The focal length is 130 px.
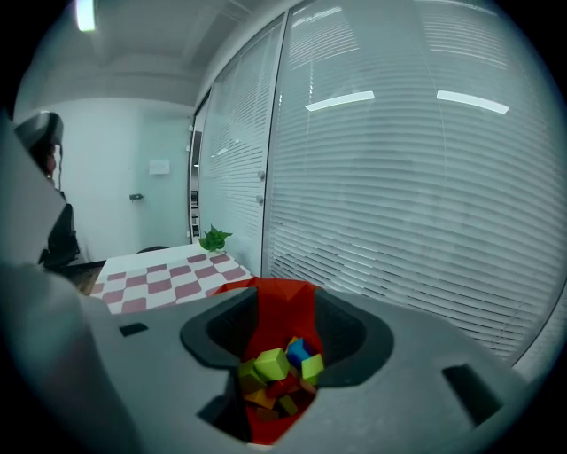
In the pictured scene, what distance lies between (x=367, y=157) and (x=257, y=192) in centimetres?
45.5

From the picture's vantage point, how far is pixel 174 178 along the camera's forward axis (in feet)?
5.727

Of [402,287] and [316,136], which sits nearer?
[402,287]

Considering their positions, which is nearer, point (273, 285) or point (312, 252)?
point (273, 285)

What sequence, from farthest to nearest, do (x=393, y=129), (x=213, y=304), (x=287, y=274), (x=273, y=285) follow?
(x=287, y=274) > (x=393, y=129) > (x=273, y=285) > (x=213, y=304)

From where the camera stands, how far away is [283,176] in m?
0.491

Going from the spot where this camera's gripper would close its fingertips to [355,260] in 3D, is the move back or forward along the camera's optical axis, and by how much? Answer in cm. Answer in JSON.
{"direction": "forward", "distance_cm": 24.1}

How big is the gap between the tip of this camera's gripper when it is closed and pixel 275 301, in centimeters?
8.3

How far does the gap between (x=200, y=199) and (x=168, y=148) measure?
135.4 centimetres

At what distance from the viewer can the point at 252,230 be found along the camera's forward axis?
65.9 cm

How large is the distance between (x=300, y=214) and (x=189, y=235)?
2420 mm

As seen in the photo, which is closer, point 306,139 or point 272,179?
point 306,139

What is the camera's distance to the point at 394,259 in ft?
0.918

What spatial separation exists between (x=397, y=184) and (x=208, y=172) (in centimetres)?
128.2

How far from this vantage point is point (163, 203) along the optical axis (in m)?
1.692

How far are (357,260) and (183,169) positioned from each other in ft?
8.534

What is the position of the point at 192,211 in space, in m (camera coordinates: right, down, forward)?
(-1.636, -0.235, 2.092)

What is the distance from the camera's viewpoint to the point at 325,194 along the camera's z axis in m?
0.392

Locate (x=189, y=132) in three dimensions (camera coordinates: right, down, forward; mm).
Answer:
(-1612, -1550, 1696)

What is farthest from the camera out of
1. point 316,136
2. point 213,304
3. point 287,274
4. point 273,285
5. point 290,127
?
point 287,274

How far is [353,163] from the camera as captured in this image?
32.3cm

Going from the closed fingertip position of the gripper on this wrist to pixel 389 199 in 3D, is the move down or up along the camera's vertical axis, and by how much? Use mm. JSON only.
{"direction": "up", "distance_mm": 114}

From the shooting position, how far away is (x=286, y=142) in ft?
1.509

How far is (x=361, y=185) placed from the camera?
1.048ft

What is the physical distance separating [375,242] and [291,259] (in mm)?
308

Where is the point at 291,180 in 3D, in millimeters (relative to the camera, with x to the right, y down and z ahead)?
(22, -160, 470)

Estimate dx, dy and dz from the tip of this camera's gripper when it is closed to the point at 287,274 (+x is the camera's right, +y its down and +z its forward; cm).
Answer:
(1.7, 15.5, 43.2)
